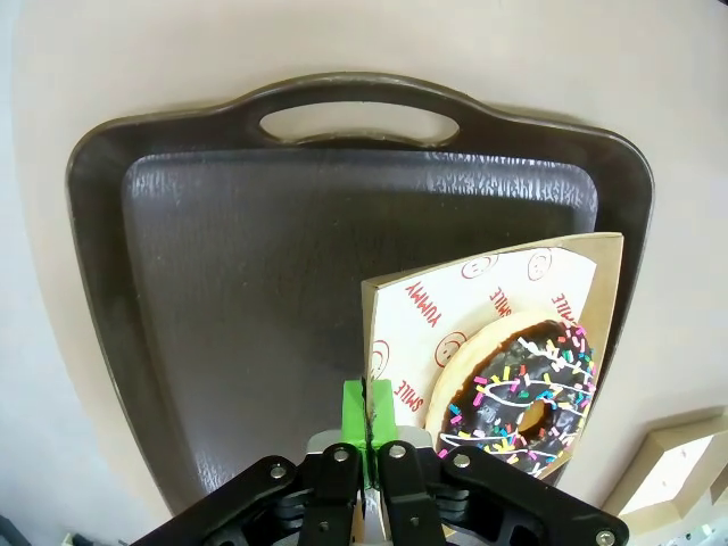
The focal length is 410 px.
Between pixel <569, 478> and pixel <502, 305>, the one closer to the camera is pixel <502, 305>.
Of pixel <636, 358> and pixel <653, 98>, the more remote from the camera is pixel <636, 358>.
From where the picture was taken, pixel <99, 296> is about 7.5 inches away.
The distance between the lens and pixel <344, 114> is 6.8 inches.
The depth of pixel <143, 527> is 12.7 inches.
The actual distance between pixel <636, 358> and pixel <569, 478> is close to 4.7 inches.
